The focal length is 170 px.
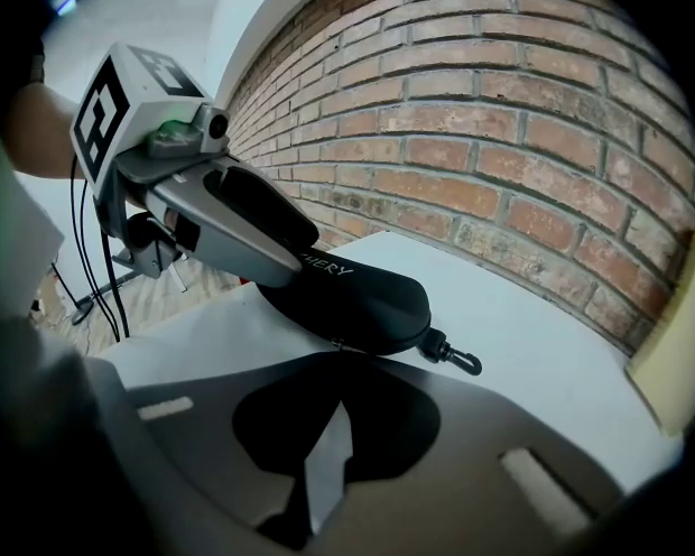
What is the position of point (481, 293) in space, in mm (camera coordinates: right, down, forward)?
(173, 21, 187)

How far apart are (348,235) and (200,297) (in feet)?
5.094

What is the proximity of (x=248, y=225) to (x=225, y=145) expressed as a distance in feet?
0.304

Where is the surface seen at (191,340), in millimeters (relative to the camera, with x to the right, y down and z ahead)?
(-142, 58, 116)

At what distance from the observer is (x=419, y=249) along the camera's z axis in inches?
10.94

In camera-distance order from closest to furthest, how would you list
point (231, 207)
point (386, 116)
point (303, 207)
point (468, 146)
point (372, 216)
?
point (231, 207), point (468, 146), point (386, 116), point (372, 216), point (303, 207)

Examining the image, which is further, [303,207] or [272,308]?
[303,207]

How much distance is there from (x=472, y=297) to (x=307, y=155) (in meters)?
0.534

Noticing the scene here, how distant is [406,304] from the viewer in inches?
4.58

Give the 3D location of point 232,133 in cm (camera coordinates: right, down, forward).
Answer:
(-88.5, -110.7, 89.7)

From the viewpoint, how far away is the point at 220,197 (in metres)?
0.076

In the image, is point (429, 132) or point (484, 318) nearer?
point (484, 318)

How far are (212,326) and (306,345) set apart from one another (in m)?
0.095

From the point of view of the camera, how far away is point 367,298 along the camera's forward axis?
108 millimetres

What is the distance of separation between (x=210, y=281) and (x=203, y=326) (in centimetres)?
173.9

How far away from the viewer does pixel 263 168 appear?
0.673 meters

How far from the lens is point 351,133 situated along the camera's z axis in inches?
11.90

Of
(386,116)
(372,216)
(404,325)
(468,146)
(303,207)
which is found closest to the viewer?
(404,325)

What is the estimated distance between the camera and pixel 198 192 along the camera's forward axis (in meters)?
0.065

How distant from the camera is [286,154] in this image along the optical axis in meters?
0.501

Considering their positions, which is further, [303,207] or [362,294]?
[303,207]

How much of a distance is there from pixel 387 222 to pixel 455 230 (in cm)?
13.8

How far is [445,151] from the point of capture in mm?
203
